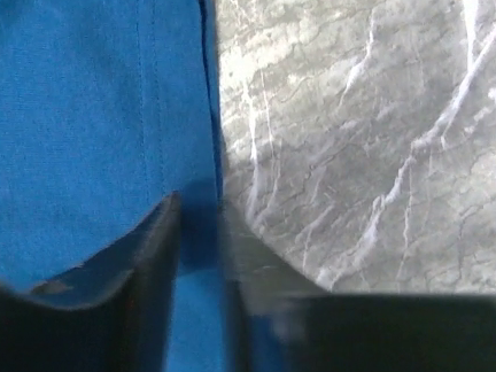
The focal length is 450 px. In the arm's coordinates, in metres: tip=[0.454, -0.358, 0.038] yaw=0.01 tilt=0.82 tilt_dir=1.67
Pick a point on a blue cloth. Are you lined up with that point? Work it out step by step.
Blue cloth: pixel (35, 80)
Where the gripper would land if lowered straight down: (203, 199)
Error right in the image ~ -0.062 m
Error up in the image ~ 0.043 m
Image right, in the arm's axes = (cos(yaw), sin(yaw)) = (cos(0.01), sin(0.01)) = (1.000, 0.010)
Image up, in the arm's axes = (-sin(yaw), cos(yaw)) = (-0.010, 1.000)
Move = error right * image right + error up * image up = -0.062 * (1.000, 0.010) + 0.043 * (-0.010, 1.000) = (-0.062, 0.042) m
Target = tip + move = (0.454, -0.358) + (-0.062, 0.042) = (0.392, -0.316) m
Distance to move = sqrt((-0.062)**2 + 0.042**2) = 0.075 m
Lined up (within 0.02 m)? 0.075 >= 0.02, so no
